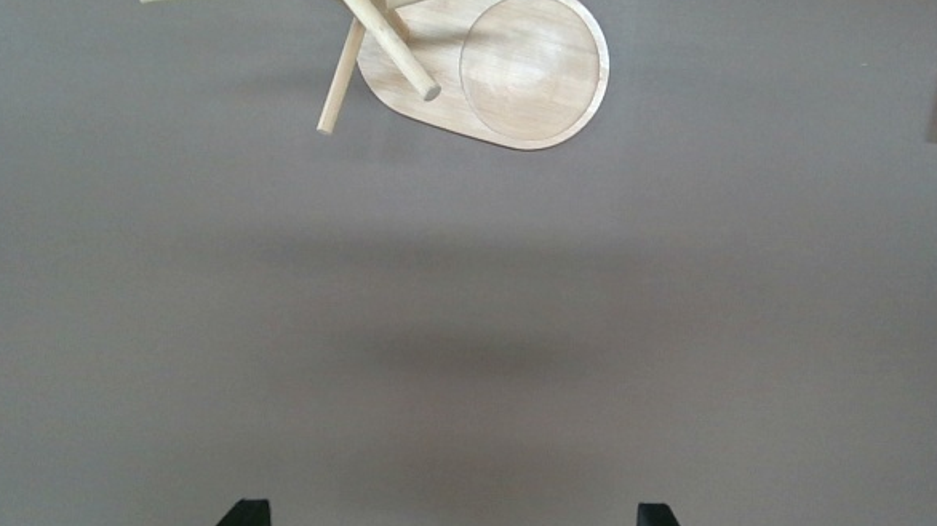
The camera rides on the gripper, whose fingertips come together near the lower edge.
[request] What is the depth gap between the gripper fingertips and the rack located at (x=514, y=58), along the approach direction only?
(a) 0.382 metres (b) 0.747 metres
[reply] (a)
[request] how far up or down should you move the gripper, in its own frame, to line up on the rack located at (x=514, y=58)?
(a) down by 0.218 metres (b) up by 0.218 metres
[reply] (b)
